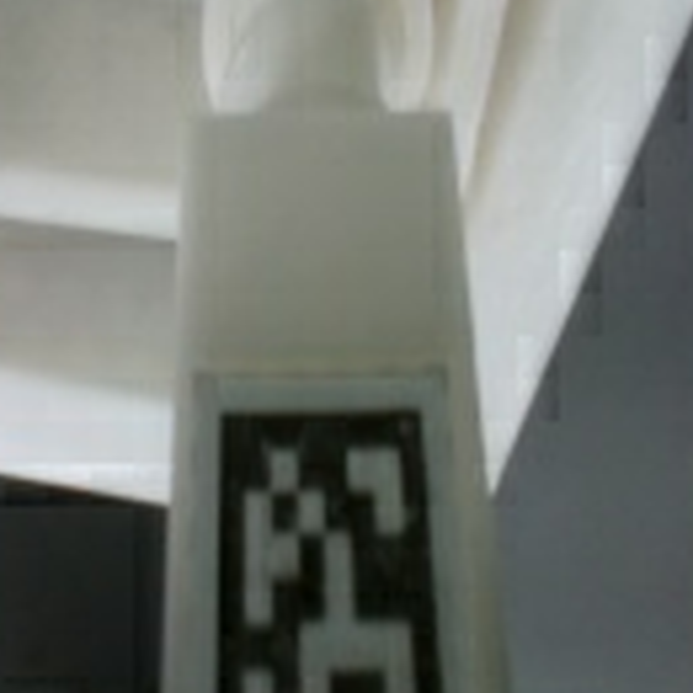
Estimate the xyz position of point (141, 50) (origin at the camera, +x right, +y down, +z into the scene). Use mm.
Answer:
(-36, -29, 144)

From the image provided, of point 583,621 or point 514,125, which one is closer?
point 514,125

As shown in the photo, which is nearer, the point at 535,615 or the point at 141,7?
the point at 141,7

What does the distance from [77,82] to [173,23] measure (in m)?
0.018

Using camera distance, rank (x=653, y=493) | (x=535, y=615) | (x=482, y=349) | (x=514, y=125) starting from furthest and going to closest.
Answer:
1. (x=535, y=615)
2. (x=653, y=493)
3. (x=482, y=349)
4. (x=514, y=125)

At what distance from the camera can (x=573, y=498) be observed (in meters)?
0.231

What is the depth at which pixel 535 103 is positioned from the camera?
12.9 cm

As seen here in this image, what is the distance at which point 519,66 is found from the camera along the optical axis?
0.126 metres

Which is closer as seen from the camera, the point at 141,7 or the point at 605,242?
the point at 141,7

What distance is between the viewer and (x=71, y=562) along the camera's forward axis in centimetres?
24.2

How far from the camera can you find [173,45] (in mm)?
145

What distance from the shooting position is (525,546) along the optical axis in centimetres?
24.2

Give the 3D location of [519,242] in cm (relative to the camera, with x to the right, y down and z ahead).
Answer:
(2.8, -1.0, 14.2)

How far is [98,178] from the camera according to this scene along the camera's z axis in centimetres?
13.2

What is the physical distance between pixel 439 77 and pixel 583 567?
141 millimetres

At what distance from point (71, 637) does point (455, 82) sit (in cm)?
18.6

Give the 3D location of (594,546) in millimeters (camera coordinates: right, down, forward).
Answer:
(69, 31, 243)

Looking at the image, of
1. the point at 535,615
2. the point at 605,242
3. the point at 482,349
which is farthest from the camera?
the point at 535,615

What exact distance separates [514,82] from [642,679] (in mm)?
187

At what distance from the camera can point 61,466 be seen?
0.538 feet

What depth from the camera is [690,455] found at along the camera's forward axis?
0.732ft

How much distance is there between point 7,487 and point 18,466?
2.60 inches

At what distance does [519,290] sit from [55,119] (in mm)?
80
